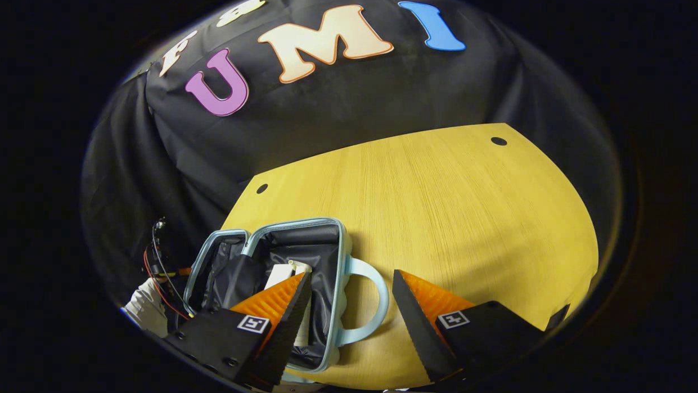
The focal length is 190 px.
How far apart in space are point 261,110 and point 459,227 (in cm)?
68.4

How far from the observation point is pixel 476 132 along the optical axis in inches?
18.35

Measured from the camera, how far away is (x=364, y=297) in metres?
0.250

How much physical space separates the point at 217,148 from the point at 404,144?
757 millimetres

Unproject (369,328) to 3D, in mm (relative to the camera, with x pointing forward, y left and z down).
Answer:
(179, -28, 202)

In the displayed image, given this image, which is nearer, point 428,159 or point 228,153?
point 428,159

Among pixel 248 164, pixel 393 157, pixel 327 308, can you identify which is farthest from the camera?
pixel 248 164

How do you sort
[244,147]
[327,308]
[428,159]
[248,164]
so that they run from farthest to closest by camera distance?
[248,164] → [244,147] → [428,159] → [327,308]

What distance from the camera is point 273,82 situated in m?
0.423

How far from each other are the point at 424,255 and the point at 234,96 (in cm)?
75.3

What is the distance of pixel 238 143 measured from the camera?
597 mm

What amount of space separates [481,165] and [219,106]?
87.6 cm

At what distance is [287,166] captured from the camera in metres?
0.690

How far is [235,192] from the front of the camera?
81.2cm

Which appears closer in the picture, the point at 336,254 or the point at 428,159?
the point at 336,254

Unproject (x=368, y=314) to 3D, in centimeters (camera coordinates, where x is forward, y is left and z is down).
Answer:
(22.5, -3.2, 21.1)

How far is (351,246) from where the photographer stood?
31.0 centimetres

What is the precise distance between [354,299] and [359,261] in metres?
0.080

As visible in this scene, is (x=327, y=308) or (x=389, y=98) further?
(x=389, y=98)

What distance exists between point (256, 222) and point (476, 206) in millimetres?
592

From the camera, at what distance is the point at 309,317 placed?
0.757ft

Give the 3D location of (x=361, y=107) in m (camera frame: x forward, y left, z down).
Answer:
(0.510, -0.042, -0.326)

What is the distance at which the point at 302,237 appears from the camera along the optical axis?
34.4 centimetres
